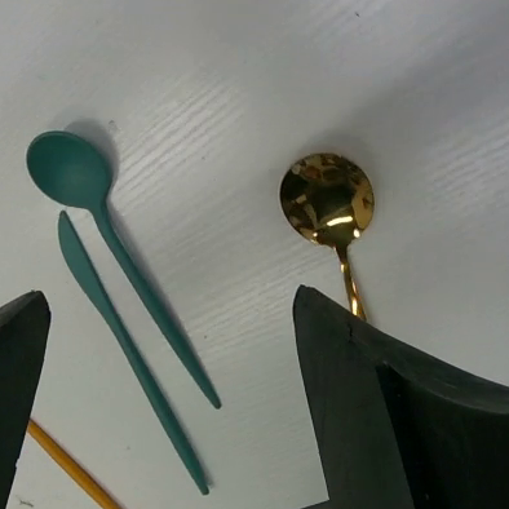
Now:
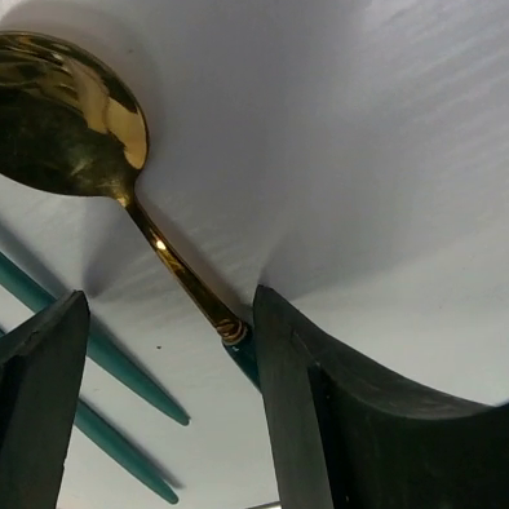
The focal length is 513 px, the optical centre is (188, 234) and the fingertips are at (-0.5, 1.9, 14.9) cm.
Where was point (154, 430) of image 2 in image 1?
[197, 411]
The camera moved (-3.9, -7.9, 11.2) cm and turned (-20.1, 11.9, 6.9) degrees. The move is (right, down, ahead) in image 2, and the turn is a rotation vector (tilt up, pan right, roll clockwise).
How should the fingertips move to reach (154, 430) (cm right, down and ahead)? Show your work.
Match in image 1: (197, 411)
Lens distortion: small
With the camera's turn undone = (197, 411) rotated by (20.1, -11.9, -6.9) degrees = (101, 230)
Shift in y = 230 - 430 = -200 px
Pixels from centre = 230 - 234 = -4 px
Depth = (focal length * move down - pixels from centre * move ahead) / shift = (513 * (-7.9) - (-4) * 11.2) / (-200) = (-4052.7 - (-44.8)) / (-200) = -4007.9 / (-200) = 20.0 cm
Right of the camera = (x - centre x) * depth / focal length = (154 - 188) * 20.0 / 513 = -1.3 cm
Down from the camera = (y - centre y) * depth / focal length = (430 - 234) * 20.0 / 513 = 7.6 cm
Offset = (right, down, depth) - fingertips = (-1.3, 7.6, 20.0) - (-0.5, 1.9, 14.9) = (-0.8, 5.7, 5.1) cm
Is that point where the fingertips would close? no
